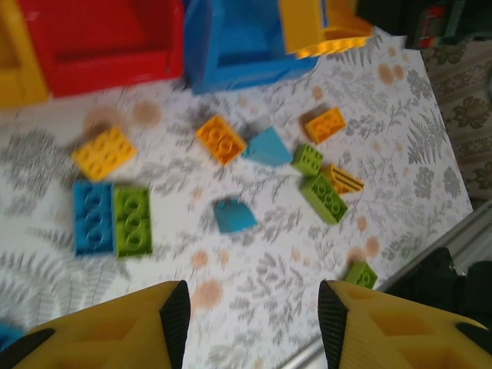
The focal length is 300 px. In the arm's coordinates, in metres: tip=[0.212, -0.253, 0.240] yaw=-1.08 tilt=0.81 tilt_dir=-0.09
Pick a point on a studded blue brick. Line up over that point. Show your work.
Studded blue brick: at (93, 197)
Where the gripper would land: (136, 263)
Gap right in the picture ≈ -0.042 m
Gap up in the picture ≈ 0.058 m
Picture right, in the arm's axes = (cos(yaw), sin(yaw)) = (cos(-1.08), sin(-1.08)) = (0.471, -0.882)
Picture up, in the arm's axes = (-sin(yaw), cos(yaw)) = (0.882, 0.471)
Move = gap right * picture right + gap up * picture up = -0.042 * (0.471, -0.882) + 0.058 * (0.882, 0.471) = (0.031, 0.064) m
Goal = tip + move = (0.212, -0.253) + (0.031, 0.064) = (0.243, -0.189) m
Distance to move = sqrt(0.031^2 + 0.064^2) = 0.071 m
Lined up before the move (within 0.02 m)? 0.071 >= 0.02, so no
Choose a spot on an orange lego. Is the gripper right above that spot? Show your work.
Orange lego: at (216, 134)
Where the gripper would land: (136, 263)
Gap right in the picture ≈ 0.072 m
Gap up in the picture ≈ 0.134 m
Picture right, in the arm's axes = (cos(yaw), sin(yaw)) = (cos(-1.08), sin(-1.08)) = (0.471, -0.882)
Picture up, in the arm's axes = (-sin(yaw), cos(yaw)) = (0.882, 0.471)
Move = gap right * picture right + gap up * picture up = 0.072 * (0.471, -0.882) + 0.134 * (0.882, 0.471) = (0.152, 0.000) m
Goal = tip + move = (0.212, -0.253) + (0.152, 0.000) = (0.364, -0.253) m
Distance to move = sqrt(0.152^2 + 0.000^2) = 0.152 m
Lined up (within 0.02 m)? 0.152 >= 0.02, so no
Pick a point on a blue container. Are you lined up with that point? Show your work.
Blue container: at (234, 50)
Where the gripper would land: (136, 263)
Gap right in the picture ≈ 0.100 m
Gap up in the picture ≈ 0.255 m
Picture right, in the arm's axes = (cos(yaw), sin(yaw)) = (cos(-1.08), sin(-1.08)) = (0.471, -0.882)
Picture up, in the arm's axes = (-sin(yaw), cos(yaw)) = (0.882, 0.471)
Move = gap right * picture right + gap up * picture up = 0.100 * (0.471, -0.882) + 0.255 * (0.882, 0.471) = (0.272, 0.032) m
Goal = tip + move = (0.212, -0.253) + (0.272, 0.032) = (0.484, -0.221) m
Distance to move = sqrt(0.272^2 + 0.032^2) = 0.274 m
Lined up (within 0.02 m)? 0.274 >= 0.02, so no
